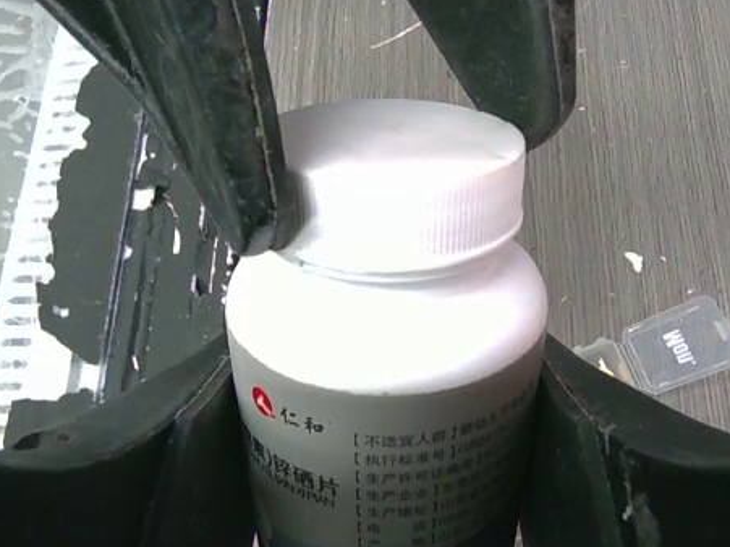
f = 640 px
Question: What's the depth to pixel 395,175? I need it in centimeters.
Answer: Approximately 7.8 centimeters.

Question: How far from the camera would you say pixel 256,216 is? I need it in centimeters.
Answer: Approximately 7.7 centimeters.

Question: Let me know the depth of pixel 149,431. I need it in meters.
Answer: Approximately 0.081 meters.

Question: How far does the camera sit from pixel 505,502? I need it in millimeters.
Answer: Approximately 107 millimeters.

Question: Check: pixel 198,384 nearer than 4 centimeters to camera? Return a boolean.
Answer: False

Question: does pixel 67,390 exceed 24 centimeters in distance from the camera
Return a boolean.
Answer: True

